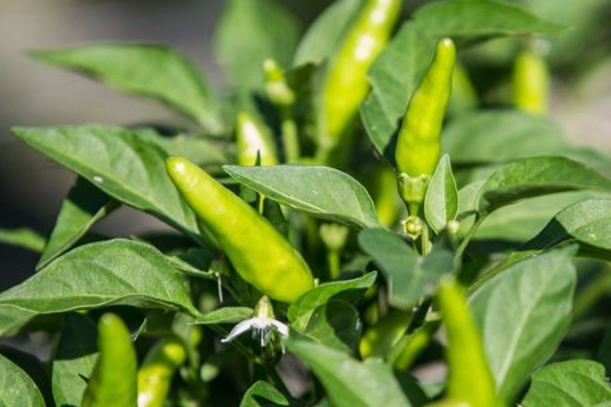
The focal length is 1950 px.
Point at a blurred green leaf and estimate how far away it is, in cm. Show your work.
Location: (143, 76)
Edge pixels: (38, 50), (215, 100)
Size in the image = √((215 - 38)² + (100 - 50)²) = 184 px
True size ≈ 4.1 cm
Depth = focal length · true size / size in the image = 1950 · 4.1 / 184 = 43.5 cm
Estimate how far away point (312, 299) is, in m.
0.353
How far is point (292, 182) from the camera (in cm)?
35.2
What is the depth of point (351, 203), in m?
0.358
